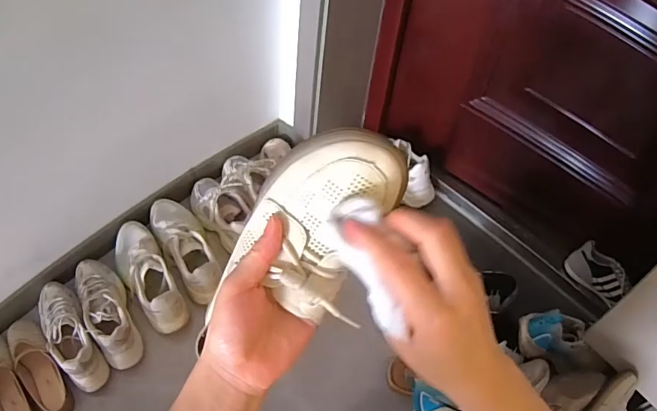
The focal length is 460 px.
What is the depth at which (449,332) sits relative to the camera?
0.894 ft

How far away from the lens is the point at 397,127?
1206 millimetres

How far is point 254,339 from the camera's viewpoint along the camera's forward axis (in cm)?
31.3

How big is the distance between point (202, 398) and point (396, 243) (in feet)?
0.576

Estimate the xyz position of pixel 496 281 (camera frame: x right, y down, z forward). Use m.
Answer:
(0.369, 0.163, 0.957)

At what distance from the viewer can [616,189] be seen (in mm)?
877

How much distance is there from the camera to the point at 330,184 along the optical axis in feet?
1.041

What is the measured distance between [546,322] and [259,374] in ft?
2.145

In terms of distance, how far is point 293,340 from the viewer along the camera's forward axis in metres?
0.329

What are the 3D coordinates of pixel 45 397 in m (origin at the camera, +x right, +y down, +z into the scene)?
(-0.559, 0.359, 0.719)

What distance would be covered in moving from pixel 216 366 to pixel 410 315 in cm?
14.1

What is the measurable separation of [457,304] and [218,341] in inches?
6.52

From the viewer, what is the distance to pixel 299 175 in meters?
0.328

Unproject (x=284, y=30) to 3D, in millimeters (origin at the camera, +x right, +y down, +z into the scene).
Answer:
(-100, -393, 981)

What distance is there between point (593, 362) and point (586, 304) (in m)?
0.186

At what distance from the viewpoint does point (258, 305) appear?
0.321 metres

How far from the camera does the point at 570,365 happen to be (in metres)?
0.855
